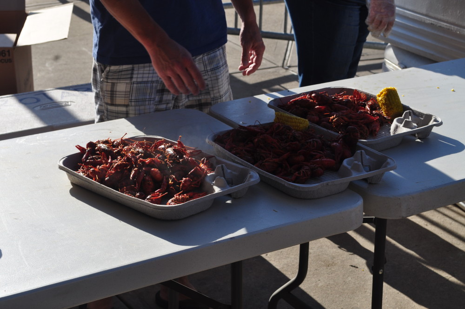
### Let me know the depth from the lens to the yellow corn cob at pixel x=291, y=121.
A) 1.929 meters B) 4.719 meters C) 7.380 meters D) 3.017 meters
A) 1.929 meters

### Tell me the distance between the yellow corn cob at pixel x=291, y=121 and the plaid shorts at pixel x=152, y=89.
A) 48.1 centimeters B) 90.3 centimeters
A) 48.1 centimeters

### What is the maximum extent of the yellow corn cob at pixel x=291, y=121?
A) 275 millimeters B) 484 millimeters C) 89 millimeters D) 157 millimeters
C) 89 millimeters

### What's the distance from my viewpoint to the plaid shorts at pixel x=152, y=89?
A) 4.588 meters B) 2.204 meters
B) 2.204 meters

